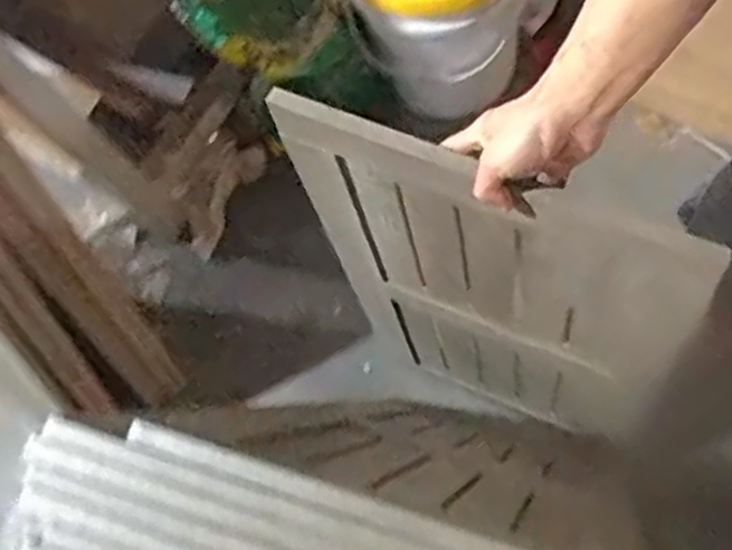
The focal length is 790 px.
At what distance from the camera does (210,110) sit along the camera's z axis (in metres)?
1.470

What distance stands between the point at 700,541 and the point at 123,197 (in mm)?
1135

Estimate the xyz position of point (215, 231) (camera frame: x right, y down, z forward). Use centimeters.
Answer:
(-27.4, -8.7, 154.5)

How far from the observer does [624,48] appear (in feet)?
1.612

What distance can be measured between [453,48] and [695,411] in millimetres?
753

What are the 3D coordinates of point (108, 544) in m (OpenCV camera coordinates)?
(-0.170, 0.180, 0.596)

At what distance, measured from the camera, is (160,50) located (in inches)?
59.31

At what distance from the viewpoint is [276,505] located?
0.605m

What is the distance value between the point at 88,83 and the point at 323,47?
40.5 centimetres

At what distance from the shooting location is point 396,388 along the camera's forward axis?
1393 mm

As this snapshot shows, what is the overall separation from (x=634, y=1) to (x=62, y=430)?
501 millimetres

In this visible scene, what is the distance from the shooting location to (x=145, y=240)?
1530 millimetres

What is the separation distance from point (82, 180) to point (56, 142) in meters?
0.079

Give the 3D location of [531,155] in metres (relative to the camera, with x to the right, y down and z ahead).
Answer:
(0.120, -0.087, 0.557)

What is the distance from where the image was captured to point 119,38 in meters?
1.422

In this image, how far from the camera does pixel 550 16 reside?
1.495m

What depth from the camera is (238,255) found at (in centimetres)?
157.1

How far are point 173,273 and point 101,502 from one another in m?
0.961
